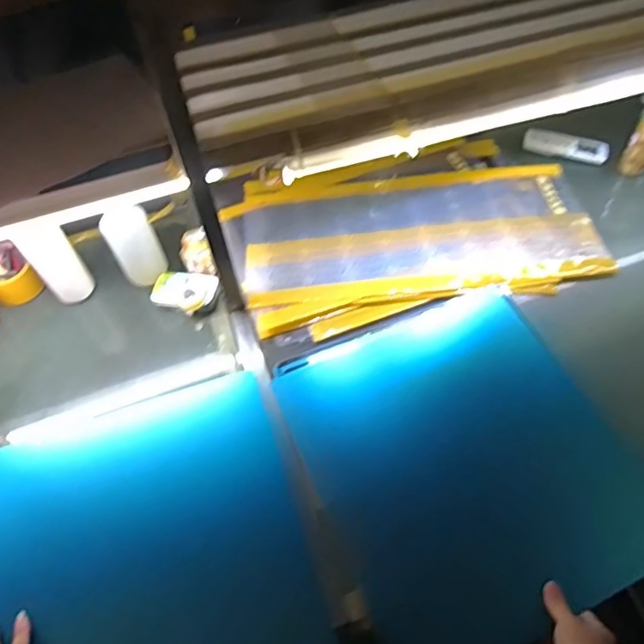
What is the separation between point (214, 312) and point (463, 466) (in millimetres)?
500

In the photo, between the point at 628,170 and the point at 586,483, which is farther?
the point at 628,170

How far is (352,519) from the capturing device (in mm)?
890

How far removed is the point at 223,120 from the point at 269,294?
31.3cm

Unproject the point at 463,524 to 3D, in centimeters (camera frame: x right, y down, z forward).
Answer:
(22.9, 32.7, 84.9)

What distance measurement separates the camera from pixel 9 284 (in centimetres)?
86.5

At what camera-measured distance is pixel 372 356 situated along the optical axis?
0.973m

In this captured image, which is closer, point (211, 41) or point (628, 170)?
point (211, 41)

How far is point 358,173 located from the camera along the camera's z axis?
3.467 ft

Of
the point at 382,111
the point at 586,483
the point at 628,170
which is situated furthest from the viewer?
the point at 628,170

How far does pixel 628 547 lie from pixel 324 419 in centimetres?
48.1

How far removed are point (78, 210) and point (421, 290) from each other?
1.883 feet

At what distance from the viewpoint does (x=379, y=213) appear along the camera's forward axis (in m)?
1.023

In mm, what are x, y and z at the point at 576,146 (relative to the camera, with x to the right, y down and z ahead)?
(524, -362, 1069)

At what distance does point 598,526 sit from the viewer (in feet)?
2.393

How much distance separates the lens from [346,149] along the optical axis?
2.265ft

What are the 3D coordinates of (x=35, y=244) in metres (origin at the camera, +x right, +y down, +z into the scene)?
(-0.437, -0.119, 0.785)

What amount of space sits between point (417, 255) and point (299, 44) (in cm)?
39.4

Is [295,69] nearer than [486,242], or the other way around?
[295,69]

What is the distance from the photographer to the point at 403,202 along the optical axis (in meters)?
1.027

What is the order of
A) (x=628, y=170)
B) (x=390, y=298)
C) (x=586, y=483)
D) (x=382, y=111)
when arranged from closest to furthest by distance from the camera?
(x=382, y=111)
(x=586, y=483)
(x=390, y=298)
(x=628, y=170)

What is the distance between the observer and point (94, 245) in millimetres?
935

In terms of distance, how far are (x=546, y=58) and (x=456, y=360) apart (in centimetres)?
50.4
